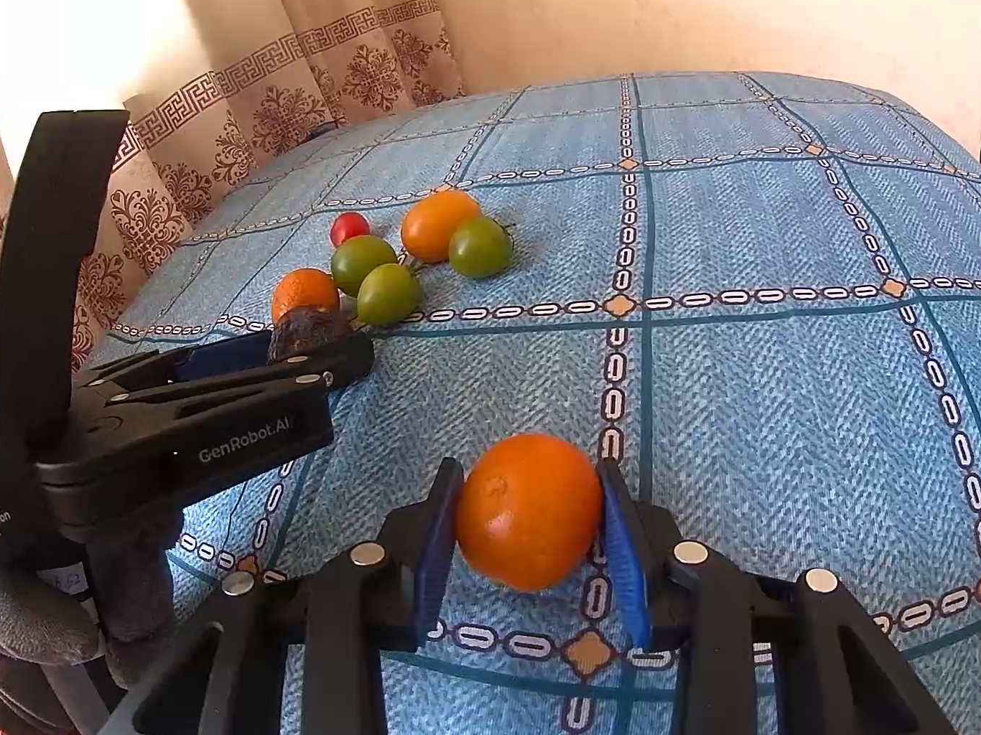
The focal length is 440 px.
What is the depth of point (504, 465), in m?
0.11
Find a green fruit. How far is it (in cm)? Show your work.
Location: (480, 245)
Endpoints: (449, 247), (512, 247)
Span in pixels = 512 - 449 = 63 px
Real span ≈ 3.1 cm
Distance from the camera = focal length * real span / span in pixels = 440 * 3.1 / 63 = 21.7 cm
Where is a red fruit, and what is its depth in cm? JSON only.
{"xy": [348, 225], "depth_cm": 26.5}
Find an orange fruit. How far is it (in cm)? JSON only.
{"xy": [528, 517], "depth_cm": 9.9}
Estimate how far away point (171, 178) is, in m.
0.43
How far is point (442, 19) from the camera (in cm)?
89.4
